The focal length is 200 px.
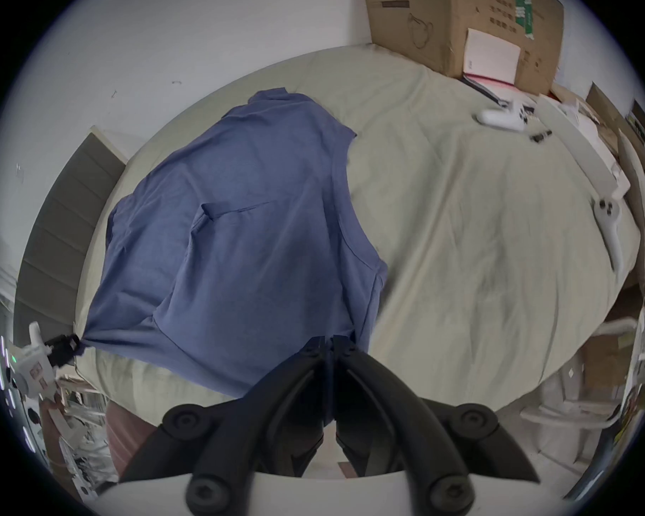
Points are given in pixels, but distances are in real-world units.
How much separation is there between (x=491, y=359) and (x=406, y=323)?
0.280ft

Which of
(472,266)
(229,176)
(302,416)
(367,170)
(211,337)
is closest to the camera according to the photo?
(302,416)

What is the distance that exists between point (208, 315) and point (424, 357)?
20.2 centimetres

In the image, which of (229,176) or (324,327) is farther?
(229,176)

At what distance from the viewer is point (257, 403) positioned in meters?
0.05

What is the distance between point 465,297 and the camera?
0.450 feet

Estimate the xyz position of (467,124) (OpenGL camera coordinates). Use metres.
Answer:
(0.222, 0.205, -0.210)

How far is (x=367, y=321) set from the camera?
146 millimetres

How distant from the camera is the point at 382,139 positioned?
22.5 cm

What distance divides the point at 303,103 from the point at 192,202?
25.3cm

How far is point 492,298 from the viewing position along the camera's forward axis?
0.424 feet

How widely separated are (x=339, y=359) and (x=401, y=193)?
170 mm

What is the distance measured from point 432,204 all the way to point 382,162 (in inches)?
3.07

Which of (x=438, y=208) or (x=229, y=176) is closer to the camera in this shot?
(x=438, y=208)

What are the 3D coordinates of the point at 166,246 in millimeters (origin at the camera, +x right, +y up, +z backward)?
(-240, 17, -251)

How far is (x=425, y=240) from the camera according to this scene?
0.16 m

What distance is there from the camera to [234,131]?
306 millimetres

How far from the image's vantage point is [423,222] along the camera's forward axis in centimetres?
17.0

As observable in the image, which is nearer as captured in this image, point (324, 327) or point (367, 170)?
point (324, 327)

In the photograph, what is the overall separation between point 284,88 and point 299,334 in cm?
48.2

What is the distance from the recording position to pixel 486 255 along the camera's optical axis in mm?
144

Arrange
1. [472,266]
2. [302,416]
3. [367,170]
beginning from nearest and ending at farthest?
1. [302,416]
2. [472,266]
3. [367,170]

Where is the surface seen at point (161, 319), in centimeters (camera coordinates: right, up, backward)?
(-19.1, -7.3, -18.2)
